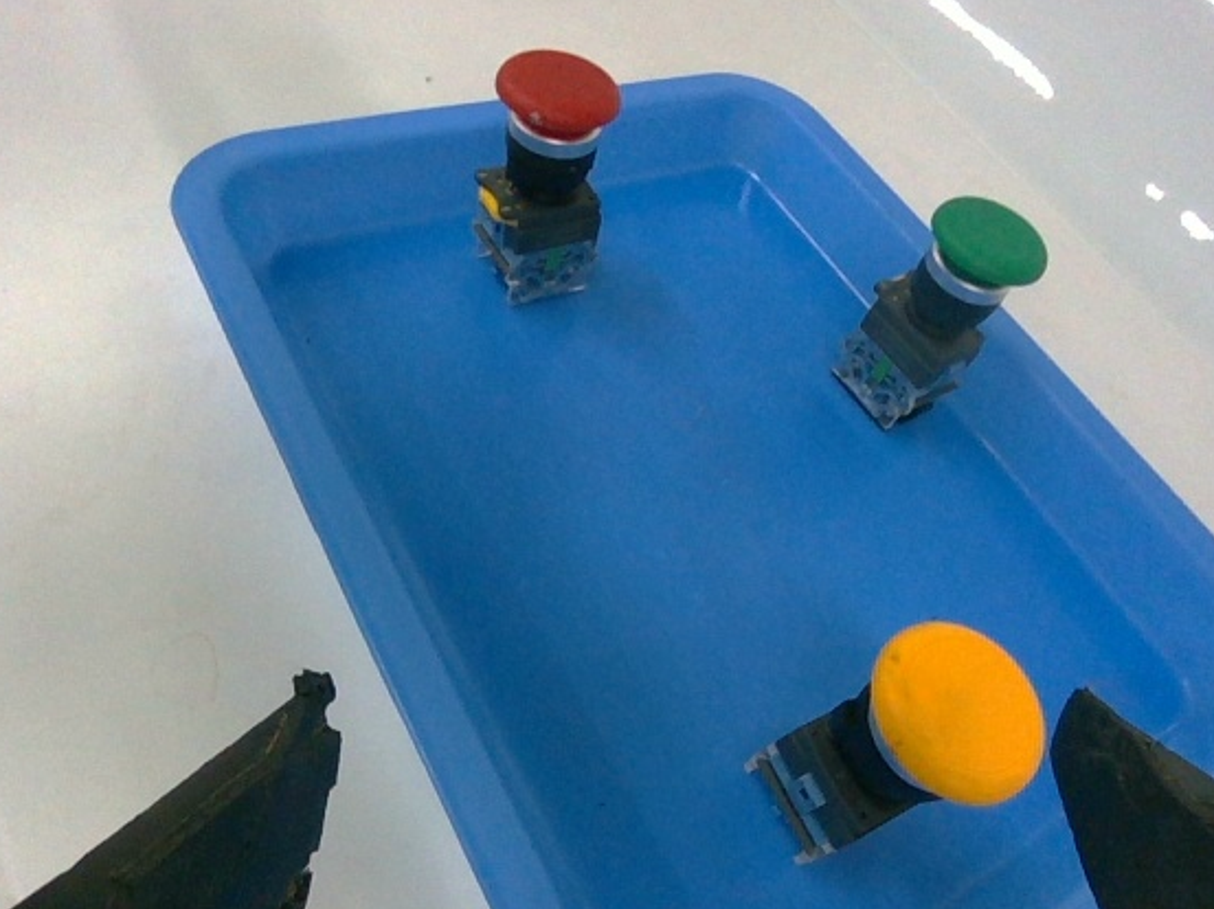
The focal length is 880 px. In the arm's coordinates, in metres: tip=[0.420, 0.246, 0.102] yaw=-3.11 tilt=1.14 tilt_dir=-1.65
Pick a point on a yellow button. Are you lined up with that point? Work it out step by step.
Yellow button: pixel (931, 727)
Going straight down, the gripper lands at: (548, 894)
Error right in the image ~ 0.067 m
Error up in the image ~ 0.025 m
Image right, in the arm's axes = (cos(yaw), sin(yaw)) = (cos(-3.11), sin(-3.11)) = (-1.000, -0.032)
Image up, in the arm's axes = (-sin(yaw), cos(yaw)) = (0.032, -1.000)
Move = error right * image right + error up * image up = 0.067 * (-1.000, -0.032) + 0.025 * (0.032, -1.000) = (-0.066, -0.027) m
Goal = tip + move = (0.420, 0.246) + (-0.066, -0.027) = (0.354, 0.219) m
Length of the move = sqrt((-0.066)**2 + (-0.027)**2) = 0.071 m
Lined up (within 0.02 m)? 0.071 >= 0.02, so no
